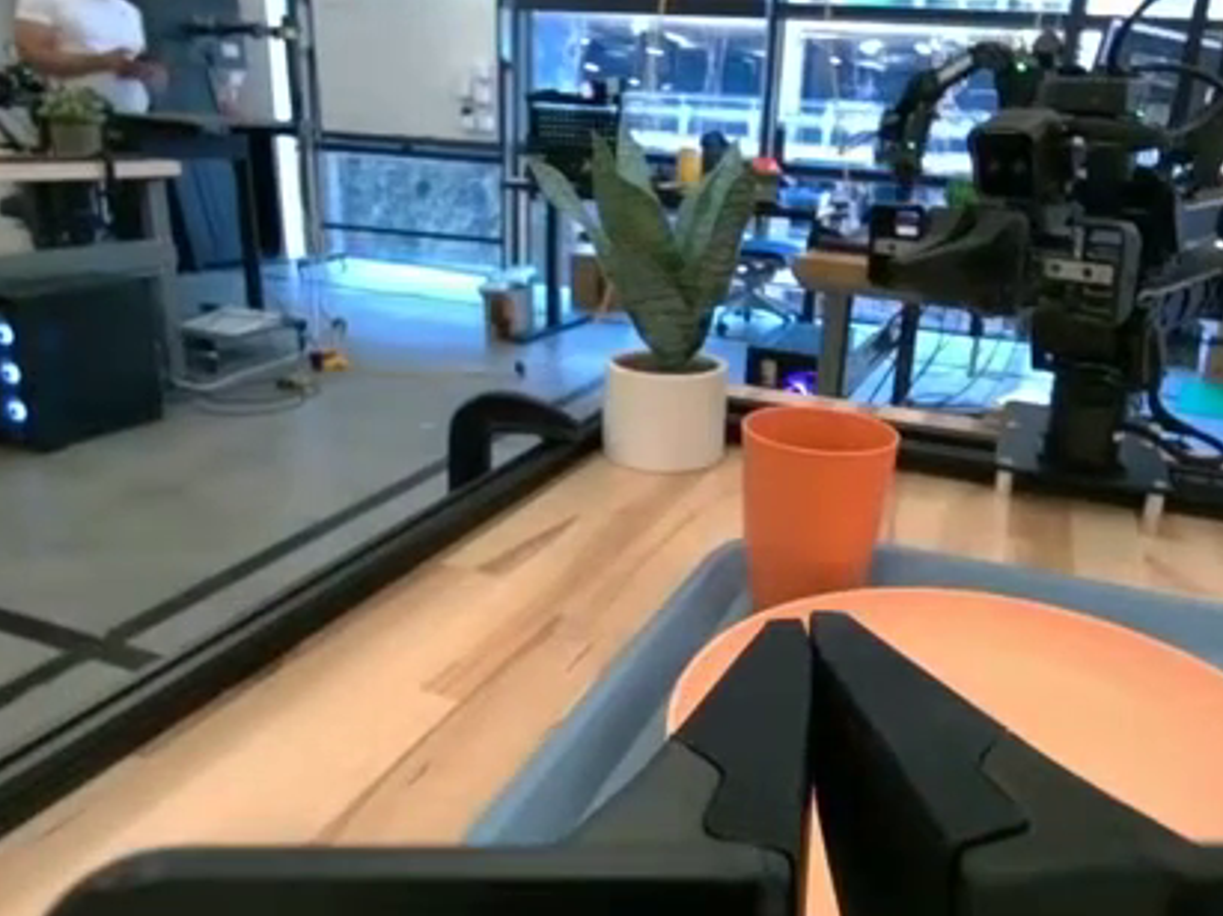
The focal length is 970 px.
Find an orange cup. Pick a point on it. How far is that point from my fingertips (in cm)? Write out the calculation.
Where the fingertips would meet: pixel (803, 658), depth ~ 11.0 cm
Orange cup: pixel (801, 563), depth ~ 48.9 cm
Forward = object depth - fingertip depth = 48.9 - 11.0 = 37.9 cm
Right of the fingertips ~ 3.4 cm
Down from the fingertips ~ 1.8 cm
Straight-line distance = sqrt(forward**2 + right**2 + down**2) = sqrt(37.9**2 + 3.4**2 + 1.8**2) = 38.1 cm
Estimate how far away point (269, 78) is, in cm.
408.5
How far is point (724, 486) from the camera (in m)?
0.696
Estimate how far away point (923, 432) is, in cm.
80.6
